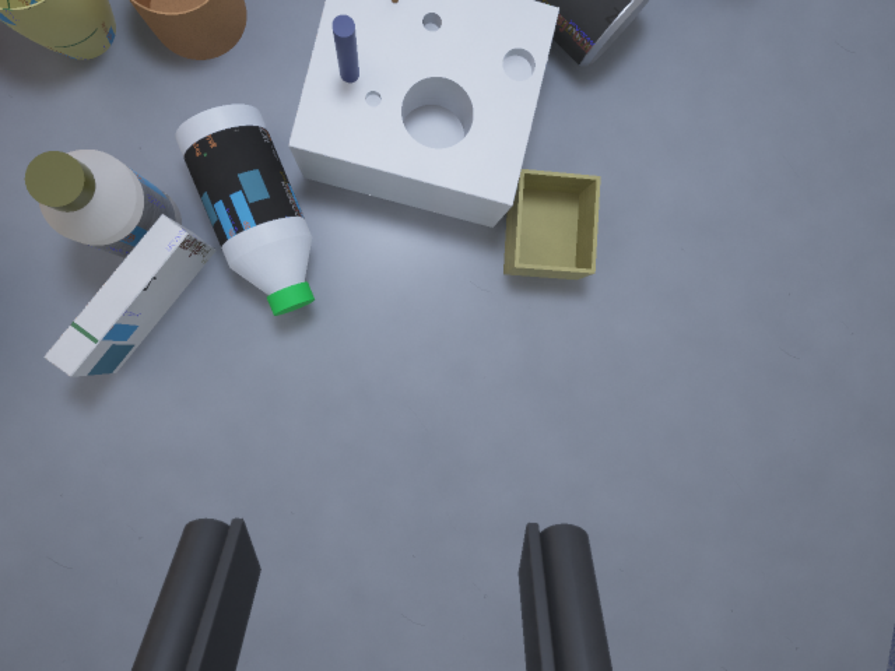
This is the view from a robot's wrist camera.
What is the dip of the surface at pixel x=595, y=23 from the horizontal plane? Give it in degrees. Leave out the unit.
48
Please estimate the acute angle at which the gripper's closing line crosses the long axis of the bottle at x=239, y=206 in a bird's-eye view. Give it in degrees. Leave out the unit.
67
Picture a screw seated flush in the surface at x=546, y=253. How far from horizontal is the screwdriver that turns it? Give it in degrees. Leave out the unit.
90
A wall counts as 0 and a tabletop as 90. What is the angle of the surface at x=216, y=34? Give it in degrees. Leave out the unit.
1
